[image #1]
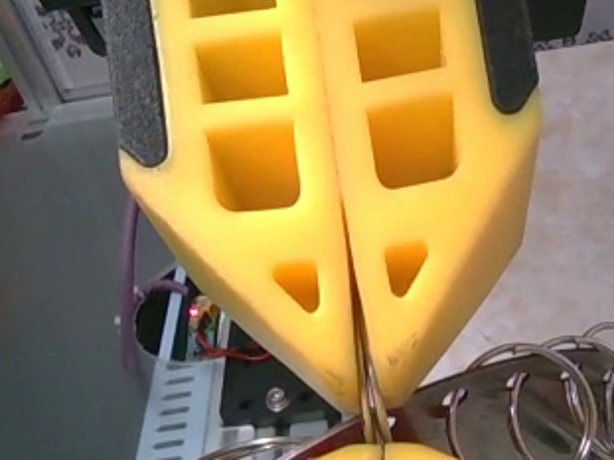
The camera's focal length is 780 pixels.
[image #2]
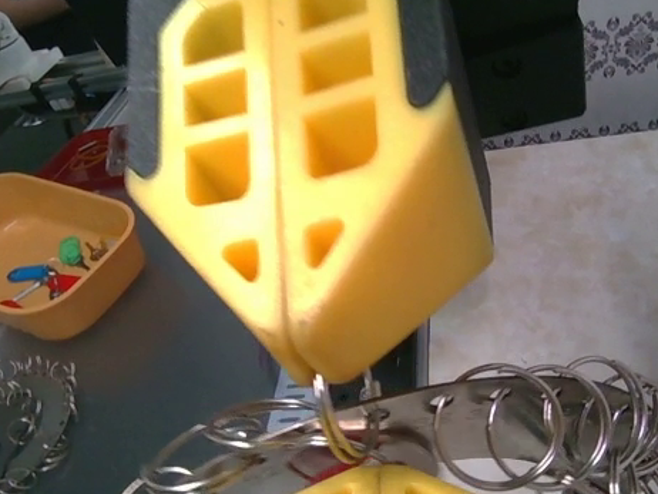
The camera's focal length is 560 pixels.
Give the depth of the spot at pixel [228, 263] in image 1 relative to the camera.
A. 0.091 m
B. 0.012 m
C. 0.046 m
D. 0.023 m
A. 0.091 m
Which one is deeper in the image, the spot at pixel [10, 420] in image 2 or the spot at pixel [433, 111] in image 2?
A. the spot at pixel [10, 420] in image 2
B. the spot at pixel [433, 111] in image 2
A. the spot at pixel [10, 420] in image 2
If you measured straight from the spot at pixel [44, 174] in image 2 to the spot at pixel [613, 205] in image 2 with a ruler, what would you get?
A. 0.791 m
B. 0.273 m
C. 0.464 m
A. 0.791 m
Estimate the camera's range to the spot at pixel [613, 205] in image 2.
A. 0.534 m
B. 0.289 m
A. 0.534 m
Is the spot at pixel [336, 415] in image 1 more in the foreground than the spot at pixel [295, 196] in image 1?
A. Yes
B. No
B. No
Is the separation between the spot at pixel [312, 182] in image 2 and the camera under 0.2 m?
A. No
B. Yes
B. Yes
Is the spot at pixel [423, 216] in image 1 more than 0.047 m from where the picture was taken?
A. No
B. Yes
B. Yes
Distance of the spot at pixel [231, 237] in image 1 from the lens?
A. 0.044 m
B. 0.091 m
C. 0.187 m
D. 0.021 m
B. 0.091 m
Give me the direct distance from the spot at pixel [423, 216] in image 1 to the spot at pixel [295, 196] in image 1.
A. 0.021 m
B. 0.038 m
A. 0.021 m
